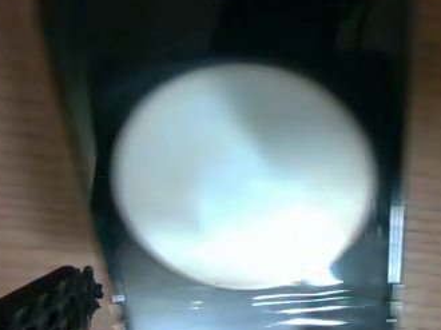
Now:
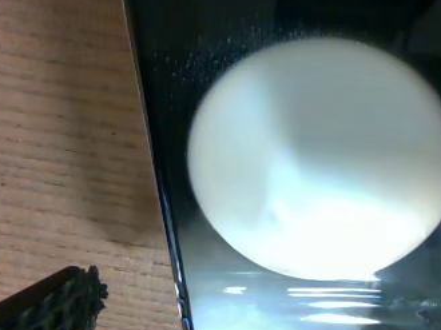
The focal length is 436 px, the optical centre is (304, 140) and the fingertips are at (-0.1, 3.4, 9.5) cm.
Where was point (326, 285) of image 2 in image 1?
[259, 292]
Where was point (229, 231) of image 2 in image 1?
[160, 247]
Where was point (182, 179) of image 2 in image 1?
[110, 198]
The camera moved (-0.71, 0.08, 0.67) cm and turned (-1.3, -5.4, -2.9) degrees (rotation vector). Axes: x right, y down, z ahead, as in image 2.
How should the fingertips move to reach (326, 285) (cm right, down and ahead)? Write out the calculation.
In image 1: (259, 292)
Lens distortion: small
Corrected for the turn = (259, 292) rotated by (1.3, 5.4, 2.9) degrees = (293, 279)
Shift in x = 293 − 326 = -33 px
Pixels from centre = 293 − 304 = -11 px
Depth = (focal length × move right − pixels from centre × move ahead) ÷ shift = (436 × (-0.71) − (-11) × 0.67) ÷ (-33) = (-309.56 − (-7.37)) ÷ (-33) = -302.19 ÷ (-33) = 9.2 cm
Right of the camera = (x − centre x) × depth ÷ focal length = (326 − 304) × 9.2 ÷ 436 = 0.5 cm
Down from the camera = (y − centre y) × depth ÷ focal length = (285 − 140) × 9.2 ÷ 436 = 3.1 cm
From the fingertips = (right, down, depth) − fingertips = (0.5, 3.1, 9.2) − (-0.1, 3.4, 9.5) = (0.6, -0.3, -0.3) cm
Between the fingers? yes
